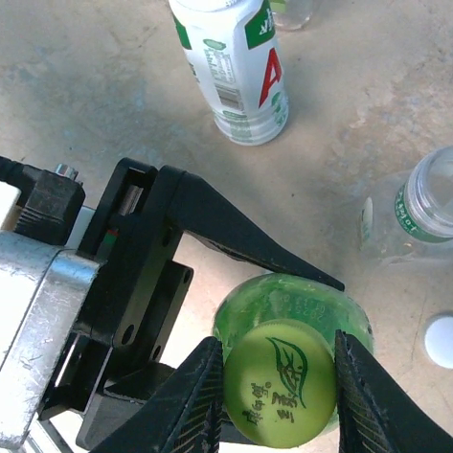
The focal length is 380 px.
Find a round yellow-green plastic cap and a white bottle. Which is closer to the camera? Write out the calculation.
Round yellow-green plastic cap: at (280, 380), depth ≈ 9.1 cm
White bottle: at (227, 35), depth ≈ 19.9 cm
Compare the depths: 9.1 < 19.9
Answer: round yellow-green plastic cap
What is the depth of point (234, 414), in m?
0.092
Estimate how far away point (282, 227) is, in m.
0.326
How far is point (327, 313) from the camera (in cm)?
13.0
